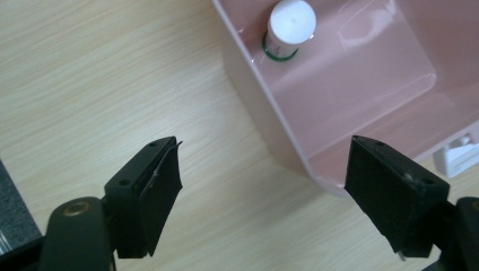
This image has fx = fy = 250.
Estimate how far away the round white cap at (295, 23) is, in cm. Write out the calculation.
Actual size ≈ 4.0 cm
Edges: (269, 23), (315, 23)
Apparent size = 315 - 269 = 46 px
Distance from the camera = focal length × actual size / apparent size = 250 × 4.0 / 46 = 21.7 cm
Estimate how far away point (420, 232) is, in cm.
6.9
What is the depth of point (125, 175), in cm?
7.1
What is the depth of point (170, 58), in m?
0.259
